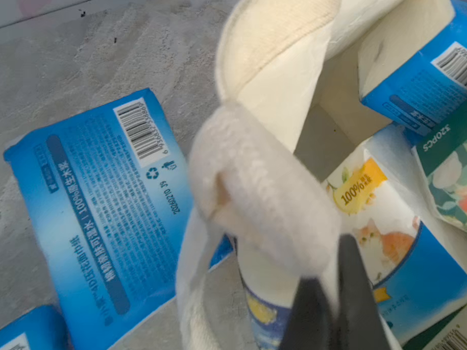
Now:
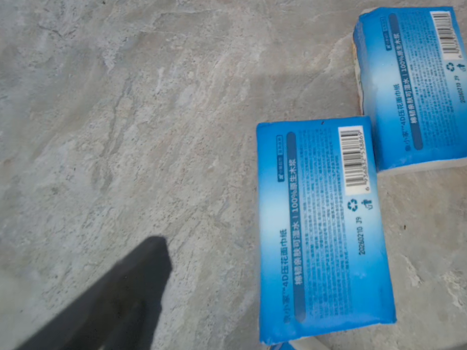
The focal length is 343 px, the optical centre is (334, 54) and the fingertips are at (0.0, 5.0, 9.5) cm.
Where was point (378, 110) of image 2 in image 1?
[57, 286]
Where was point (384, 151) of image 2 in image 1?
[76, 342]
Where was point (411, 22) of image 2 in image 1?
[83, 136]
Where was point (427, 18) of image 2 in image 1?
[110, 120]
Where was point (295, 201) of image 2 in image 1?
out of view
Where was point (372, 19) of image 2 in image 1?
[24, 152]
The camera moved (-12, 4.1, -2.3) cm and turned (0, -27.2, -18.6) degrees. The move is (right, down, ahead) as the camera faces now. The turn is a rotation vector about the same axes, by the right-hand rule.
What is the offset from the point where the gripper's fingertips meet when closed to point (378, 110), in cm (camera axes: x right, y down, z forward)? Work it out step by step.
In image 1: (57, 286)
Lens distortion: small
With the camera's turn undone = (57, 286) rotated by (0, 27.2, 18.6) degrees = (219, 177)
Parallax in x = 219 - 378 = -159 px
Pixels from centre = 219 - 334 = -115 px
Depth = (focal length * move right - pixels from centre * move ahead) / parallax = (343 * (-12) - (-115) * (-2.3)) / (-159) = (-4116 - 264.5) / (-159) = -4380.5 / (-159) = 27.6 cm
Right of the camera: about 3.5 cm
Down from the camera: about 4.2 cm
Offset = (right, down, depth) - fingertips = (3.5, 4.2, 27.6) - (0.0, 5.0, 9.5) = (3.5, -0.8, 18.1) cm
If I closed now, would that point be between the fingertips? no
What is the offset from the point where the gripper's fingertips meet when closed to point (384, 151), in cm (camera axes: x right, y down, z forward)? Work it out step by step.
In image 1: (76, 342)
Lens distortion: small
With the camera's turn undone = (76, 342) rotated by (0, 27.2, 18.6) degrees = (217, 224)
Parallax in x = 217 - 384 = -167 px
Pixels from centre = 217 - 334 = -117 px
Depth = (focal length * move right - pixels from centre * move ahead) / parallax = (343 * (-12) - (-117) * (-2.3)) / (-167) = (-4116 - 269.1) / (-167) = -4385.1 / (-167) = 26.3 cm
Right of the camera: about 3.8 cm
Down from the camera: about 7.0 cm
Offset = (right, down, depth) - fingertips = (3.8, 7.0, 26.3) - (0.0, 5.0, 9.5) = (3.8, 2.0, 16.8) cm
If I closed now, would that point be between the fingertips? no
